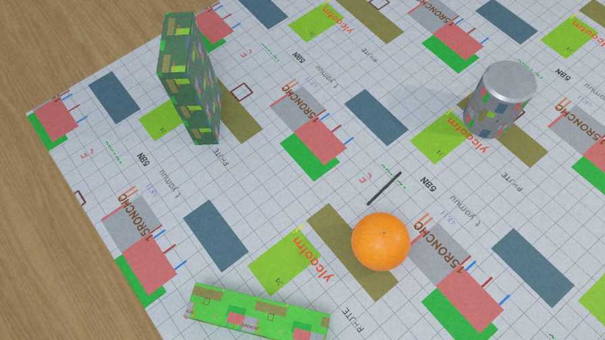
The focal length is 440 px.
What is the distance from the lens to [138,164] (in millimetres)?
715

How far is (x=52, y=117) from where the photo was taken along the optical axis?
76.1 centimetres

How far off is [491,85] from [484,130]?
0.089m

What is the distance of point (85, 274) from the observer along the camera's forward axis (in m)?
1.498

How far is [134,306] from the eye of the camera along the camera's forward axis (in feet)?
4.744

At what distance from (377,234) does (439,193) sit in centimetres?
15.6

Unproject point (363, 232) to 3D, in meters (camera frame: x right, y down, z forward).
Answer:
(0.080, 0.082, 0.583)

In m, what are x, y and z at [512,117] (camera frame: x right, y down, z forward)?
(0.309, -0.078, 0.650)

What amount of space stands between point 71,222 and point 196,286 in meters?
1.204

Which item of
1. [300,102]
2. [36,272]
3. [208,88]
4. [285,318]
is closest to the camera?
[285,318]

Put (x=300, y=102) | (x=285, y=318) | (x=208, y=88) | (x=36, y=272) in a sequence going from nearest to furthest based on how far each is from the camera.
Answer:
(x=285, y=318), (x=208, y=88), (x=300, y=102), (x=36, y=272)

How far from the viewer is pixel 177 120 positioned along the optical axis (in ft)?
2.454

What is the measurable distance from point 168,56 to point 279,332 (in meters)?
0.378

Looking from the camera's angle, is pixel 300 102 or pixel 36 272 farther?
pixel 36 272

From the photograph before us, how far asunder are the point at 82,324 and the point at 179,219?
39.93 inches

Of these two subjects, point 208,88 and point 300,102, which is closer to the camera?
point 208,88

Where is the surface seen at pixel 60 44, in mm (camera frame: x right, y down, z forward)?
(-1062, -553, 1943)

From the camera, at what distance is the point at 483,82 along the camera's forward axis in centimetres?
63.2

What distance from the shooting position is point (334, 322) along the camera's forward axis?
59.9 cm

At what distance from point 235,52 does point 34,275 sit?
1200 millimetres

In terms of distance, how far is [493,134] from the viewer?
0.692m

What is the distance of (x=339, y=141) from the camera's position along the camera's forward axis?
71.8 cm
